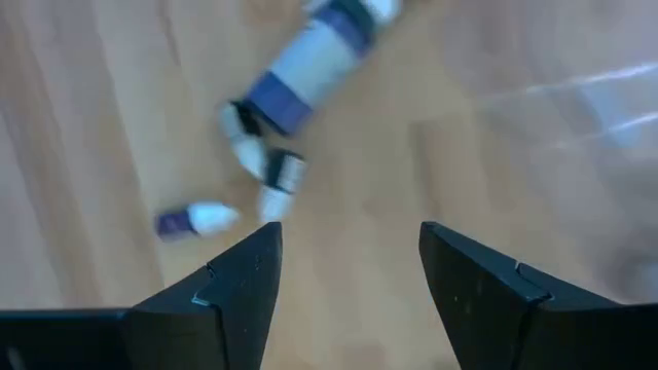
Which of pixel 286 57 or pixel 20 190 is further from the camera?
pixel 20 190

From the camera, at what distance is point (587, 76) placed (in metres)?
0.20

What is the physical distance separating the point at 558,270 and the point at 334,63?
7.42 inches

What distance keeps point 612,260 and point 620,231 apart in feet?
0.06

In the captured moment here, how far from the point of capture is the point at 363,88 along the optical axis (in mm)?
202

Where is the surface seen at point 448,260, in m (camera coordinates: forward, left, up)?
(0.086, -0.031, -0.020)

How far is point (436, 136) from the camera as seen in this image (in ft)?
0.66

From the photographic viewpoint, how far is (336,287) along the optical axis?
0.21 m

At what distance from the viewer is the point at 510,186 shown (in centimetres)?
20.3

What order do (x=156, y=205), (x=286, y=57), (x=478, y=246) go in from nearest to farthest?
1. (x=478, y=246)
2. (x=286, y=57)
3. (x=156, y=205)

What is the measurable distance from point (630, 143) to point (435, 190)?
119 millimetres

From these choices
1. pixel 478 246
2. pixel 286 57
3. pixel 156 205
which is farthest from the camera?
pixel 156 205

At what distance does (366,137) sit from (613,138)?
14.8 centimetres

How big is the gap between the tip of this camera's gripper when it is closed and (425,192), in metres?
0.11

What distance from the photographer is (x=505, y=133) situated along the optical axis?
0.20 metres

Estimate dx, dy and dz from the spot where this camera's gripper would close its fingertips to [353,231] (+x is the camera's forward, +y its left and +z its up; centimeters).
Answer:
(10.1, -0.5, -1.1)

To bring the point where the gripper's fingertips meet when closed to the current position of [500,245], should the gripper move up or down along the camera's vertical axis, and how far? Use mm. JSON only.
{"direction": "down", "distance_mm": 20}

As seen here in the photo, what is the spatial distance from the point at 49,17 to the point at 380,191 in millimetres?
231

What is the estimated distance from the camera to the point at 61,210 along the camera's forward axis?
220 mm

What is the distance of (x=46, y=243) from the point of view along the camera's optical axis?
8.88 inches

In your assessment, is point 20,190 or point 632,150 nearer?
point 632,150

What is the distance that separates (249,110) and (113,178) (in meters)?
0.10

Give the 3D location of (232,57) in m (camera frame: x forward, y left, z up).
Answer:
(0.203, 0.058, 0.077)

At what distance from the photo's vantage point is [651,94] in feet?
0.64

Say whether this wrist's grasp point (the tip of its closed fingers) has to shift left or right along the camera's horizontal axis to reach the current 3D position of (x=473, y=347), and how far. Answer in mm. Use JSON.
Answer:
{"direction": "right", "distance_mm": 23}

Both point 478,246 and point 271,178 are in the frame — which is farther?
point 271,178

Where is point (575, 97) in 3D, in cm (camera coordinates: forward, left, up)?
(19.7, -14.8, 5.2)
